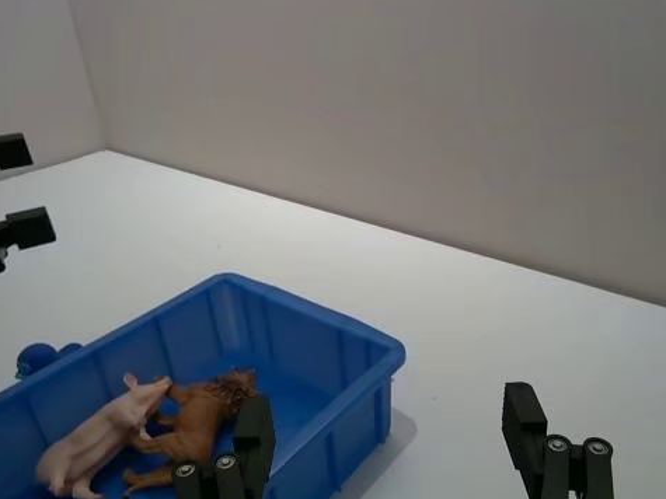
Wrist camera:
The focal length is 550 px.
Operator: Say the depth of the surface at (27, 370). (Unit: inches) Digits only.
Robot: 16.2
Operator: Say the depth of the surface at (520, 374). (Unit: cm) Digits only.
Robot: 41.9
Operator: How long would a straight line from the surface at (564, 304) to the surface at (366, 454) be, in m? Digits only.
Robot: 0.249
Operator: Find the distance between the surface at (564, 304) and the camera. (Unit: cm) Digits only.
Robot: 49.5
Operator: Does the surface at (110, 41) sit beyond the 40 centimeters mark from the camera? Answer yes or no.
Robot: yes
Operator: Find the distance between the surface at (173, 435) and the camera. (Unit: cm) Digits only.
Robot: 36.2
